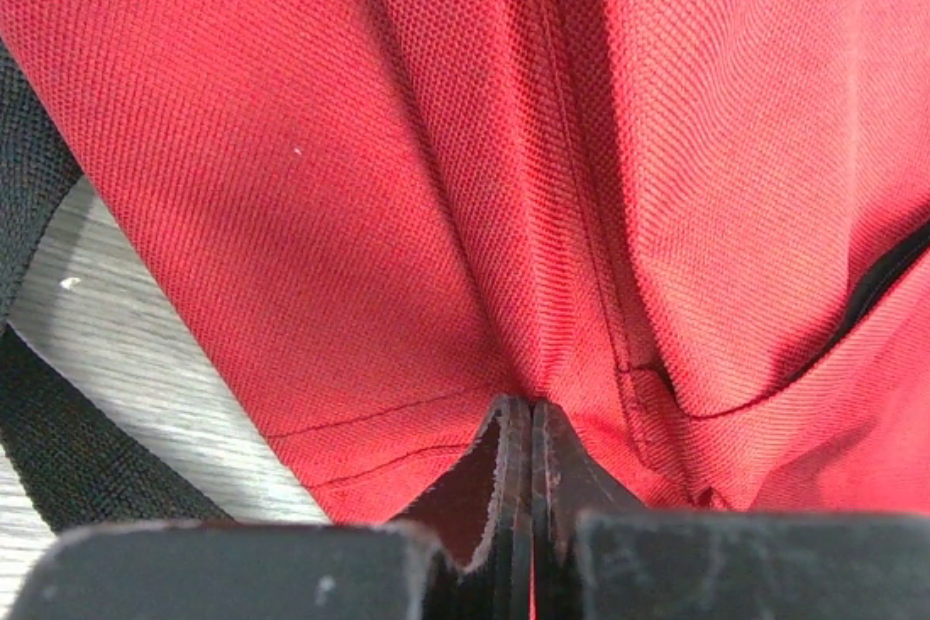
In this image, is the black strap at (85, 471) less than 3 inches from the tips of the fingers?
Answer: no
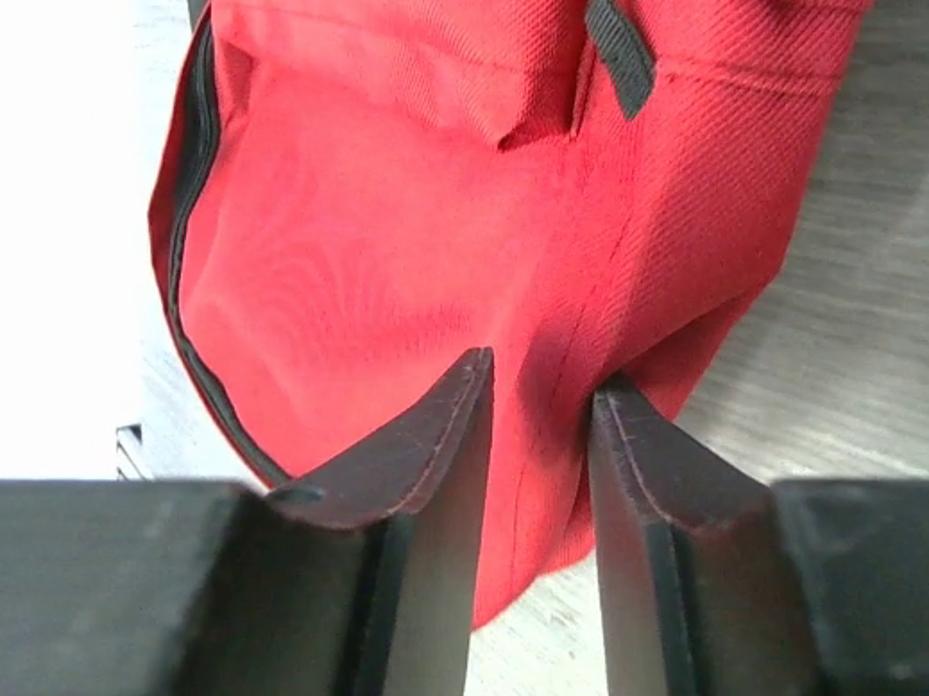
In this image, is the black strap at (622, 49) less than 1.2 inches from the tips of the fingers?
Answer: no
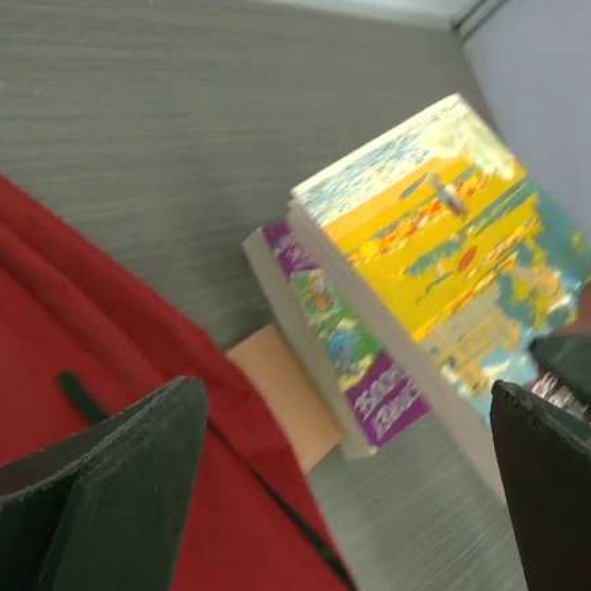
In this image, is the purple book at (384, 400) less than 21 inches from the tips of the fingers?
Answer: yes
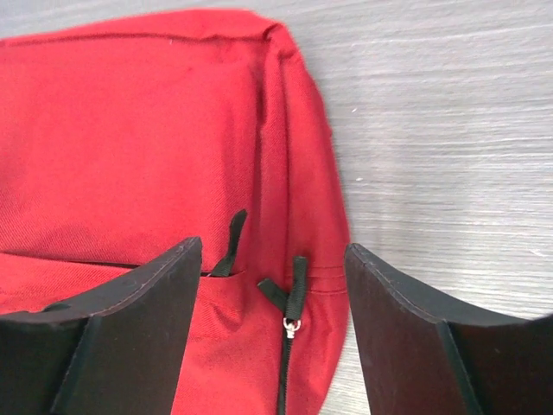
In this image, is the black zipper at (290, 303) less than 9.5 inches from the tips of the fingers?
Answer: yes
